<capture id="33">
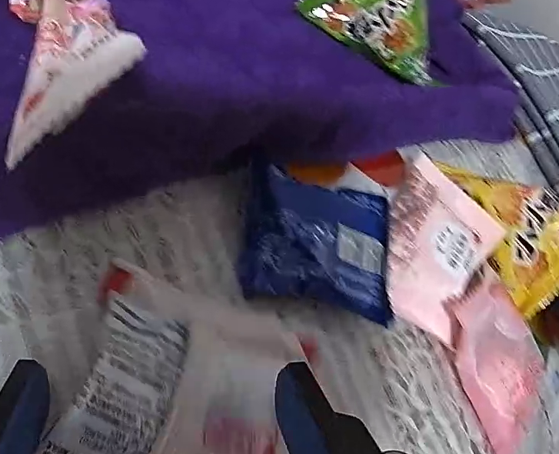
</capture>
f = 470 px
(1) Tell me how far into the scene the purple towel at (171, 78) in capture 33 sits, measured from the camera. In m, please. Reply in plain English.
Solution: The picture puts the purple towel at (171, 78) in capture 33 at a depth of 0.175 m.
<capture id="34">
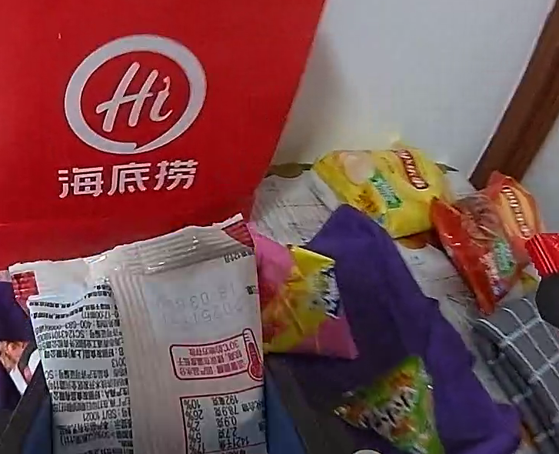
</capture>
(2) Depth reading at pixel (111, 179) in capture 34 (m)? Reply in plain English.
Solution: Pixel (111, 179) in capture 34 sits 0.300 m from the camera.
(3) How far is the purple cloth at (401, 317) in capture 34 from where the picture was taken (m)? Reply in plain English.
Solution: Seen from the camera, the purple cloth at (401, 317) in capture 34 lies at a depth of 0.387 m.
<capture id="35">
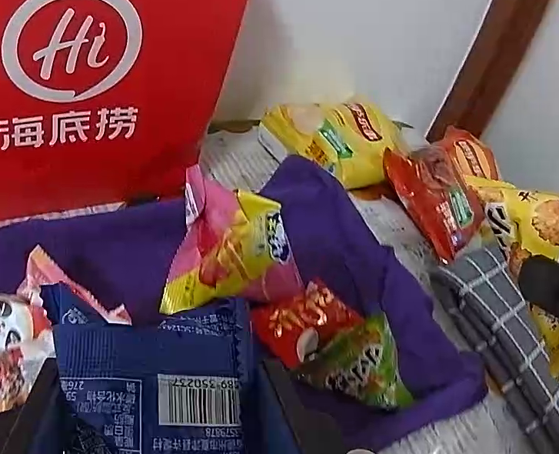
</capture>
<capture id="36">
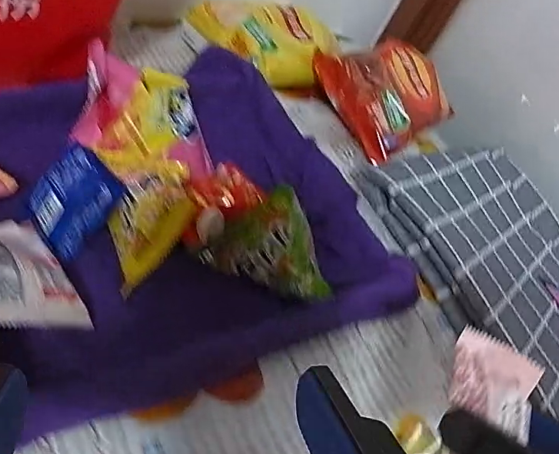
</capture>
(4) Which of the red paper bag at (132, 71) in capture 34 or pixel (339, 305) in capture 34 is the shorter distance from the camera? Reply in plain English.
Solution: Between the red paper bag at (132, 71) in capture 34 and pixel (339, 305) in capture 34, the one more in the foreground is the red paper bag at (132, 71) in capture 34.
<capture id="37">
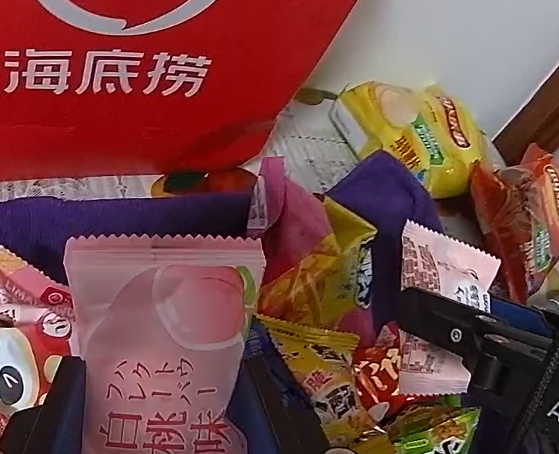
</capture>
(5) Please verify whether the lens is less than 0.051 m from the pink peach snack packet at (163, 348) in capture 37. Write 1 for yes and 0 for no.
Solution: 0
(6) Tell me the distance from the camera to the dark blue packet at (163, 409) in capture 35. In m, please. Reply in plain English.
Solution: The camera depth at the dark blue packet at (163, 409) in capture 35 is 0.098 m.
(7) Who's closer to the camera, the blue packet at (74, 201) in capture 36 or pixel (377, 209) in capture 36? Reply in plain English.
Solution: Comparing the blue packet at (74, 201) in capture 36 and pixel (377, 209) in capture 36, the smaller distance from the camera belongs to the blue packet at (74, 201) in capture 36.
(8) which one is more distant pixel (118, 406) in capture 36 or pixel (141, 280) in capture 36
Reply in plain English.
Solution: Of pixel (118, 406) in capture 36 and pixel (141, 280) in capture 36, the more remote from the camera is pixel (141, 280) in capture 36.
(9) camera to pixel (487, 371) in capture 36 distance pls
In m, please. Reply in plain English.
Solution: The estimated depth of pixel (487, 371) in capture 36 from the camera is 0.188 m.
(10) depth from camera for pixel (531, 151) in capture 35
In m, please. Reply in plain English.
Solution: Pixel (531, 151) in capture 35 is at a depth of 0.635 m.
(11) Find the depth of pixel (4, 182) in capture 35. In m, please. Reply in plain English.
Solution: Relative to the camera, pixel (4, 182) in capture 35 sits at a depth of 0.296 m.
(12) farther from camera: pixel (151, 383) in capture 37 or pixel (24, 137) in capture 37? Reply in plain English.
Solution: Of pixel (151, 383) in capture 37 and pixel (24, 137) in capture 37, the one with the larger depth is pixel (24, 137) in capture 37.
